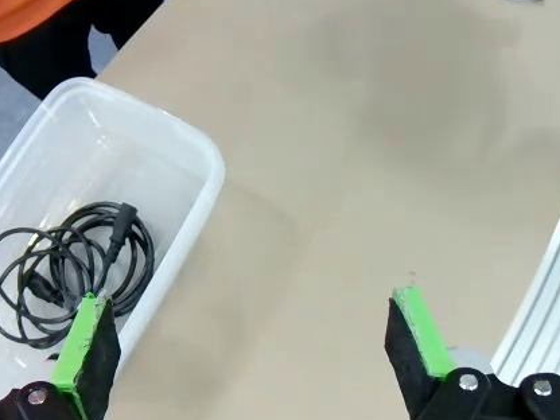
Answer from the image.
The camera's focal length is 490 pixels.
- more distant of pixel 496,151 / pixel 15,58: Pixel 15,58
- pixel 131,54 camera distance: 60.9 cm
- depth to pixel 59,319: 46.2 cm
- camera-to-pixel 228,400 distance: 49.5 cm
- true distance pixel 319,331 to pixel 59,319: 27.4 cm
